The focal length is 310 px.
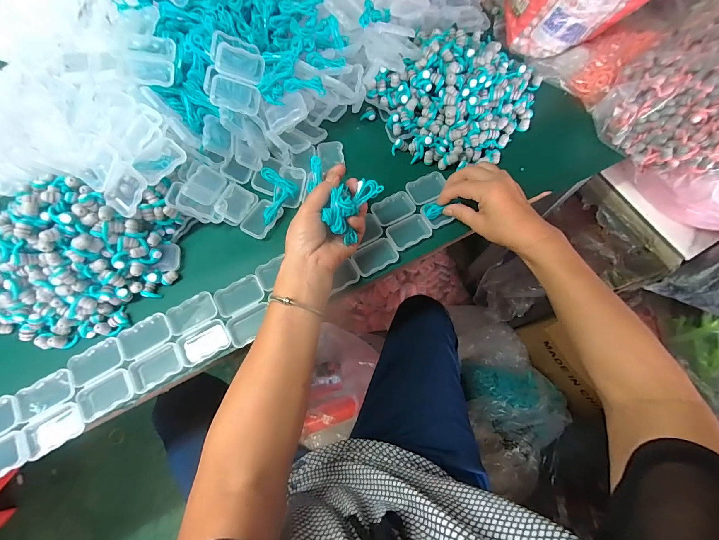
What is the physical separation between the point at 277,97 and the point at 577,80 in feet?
1.579

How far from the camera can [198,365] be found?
1.171ft

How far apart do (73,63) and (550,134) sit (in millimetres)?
701

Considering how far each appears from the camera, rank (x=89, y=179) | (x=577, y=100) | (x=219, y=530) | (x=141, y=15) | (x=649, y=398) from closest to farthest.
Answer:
(x=219, y=530) → (x=649, y=398) → (x=89, y=179) → (x=141, y=15) → (x=577, y=100)

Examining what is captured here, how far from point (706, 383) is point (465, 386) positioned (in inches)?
20.84

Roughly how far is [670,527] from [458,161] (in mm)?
401

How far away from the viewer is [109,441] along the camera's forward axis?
0.997m

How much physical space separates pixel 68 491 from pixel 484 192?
1.462m

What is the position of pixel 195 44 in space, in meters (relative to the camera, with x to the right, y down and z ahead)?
(-0.201, -0.275, 0.382)

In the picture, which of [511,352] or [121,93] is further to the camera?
[511,352]

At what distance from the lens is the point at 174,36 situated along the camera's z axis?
40.0cm

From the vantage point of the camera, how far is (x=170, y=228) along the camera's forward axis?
39.8 cm

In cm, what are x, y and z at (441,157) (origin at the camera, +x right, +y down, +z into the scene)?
(11.6, -15.9, 44.3)

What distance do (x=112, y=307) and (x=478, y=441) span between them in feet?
3.105

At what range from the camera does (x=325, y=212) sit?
32.5 cm

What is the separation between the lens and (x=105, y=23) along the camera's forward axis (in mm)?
420

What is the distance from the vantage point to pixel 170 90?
389 mm

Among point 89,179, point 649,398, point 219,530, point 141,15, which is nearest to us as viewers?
point 219,530

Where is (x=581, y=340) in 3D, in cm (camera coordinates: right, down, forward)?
(23.3, 7.4, 32.8)

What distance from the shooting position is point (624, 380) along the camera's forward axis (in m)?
0.297

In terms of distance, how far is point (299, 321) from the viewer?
299 mm

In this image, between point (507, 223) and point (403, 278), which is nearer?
point (507, 223)
